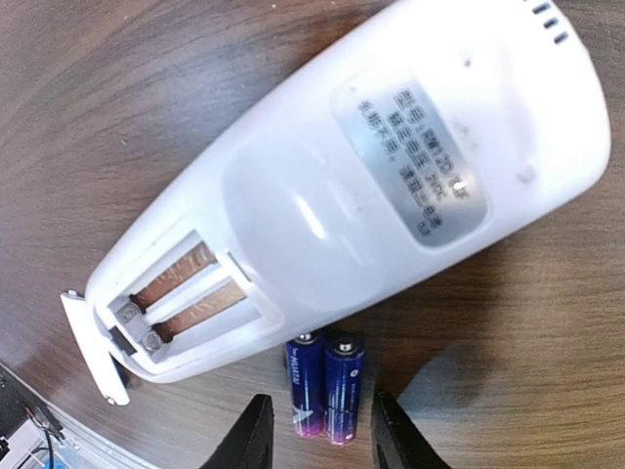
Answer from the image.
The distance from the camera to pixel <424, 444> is 6.2 centimetres.
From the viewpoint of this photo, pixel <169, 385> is 12.2 centimetres away.
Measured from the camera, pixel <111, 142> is 8.1 centimetres away.
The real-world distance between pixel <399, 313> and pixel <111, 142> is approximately 9.2 centimetres.
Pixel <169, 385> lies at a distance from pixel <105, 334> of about 5.2 centimetres.
